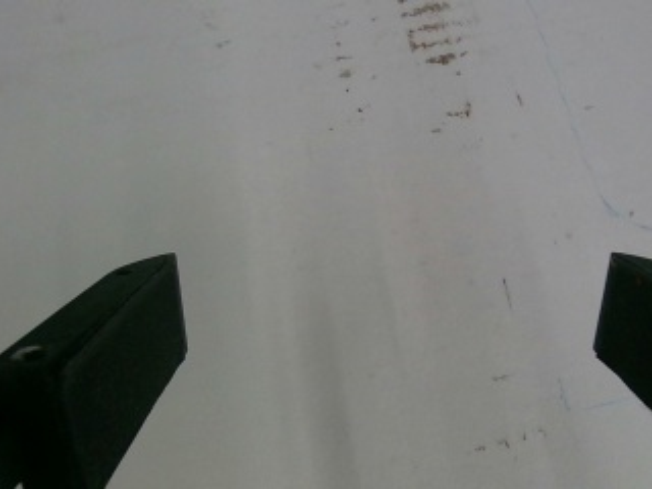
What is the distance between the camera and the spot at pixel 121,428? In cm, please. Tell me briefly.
Estimated at 7 cm.
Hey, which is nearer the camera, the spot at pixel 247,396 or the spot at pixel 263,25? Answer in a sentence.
That would be the spot at pixel 247,396.
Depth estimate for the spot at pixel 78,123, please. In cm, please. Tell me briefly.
About 23 cm.
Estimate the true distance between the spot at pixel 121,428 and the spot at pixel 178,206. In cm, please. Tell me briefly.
Estimated: 16 cm.
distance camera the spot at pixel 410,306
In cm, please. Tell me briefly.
Around 21 cm.
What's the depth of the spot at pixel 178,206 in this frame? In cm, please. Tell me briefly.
About 22 cm.
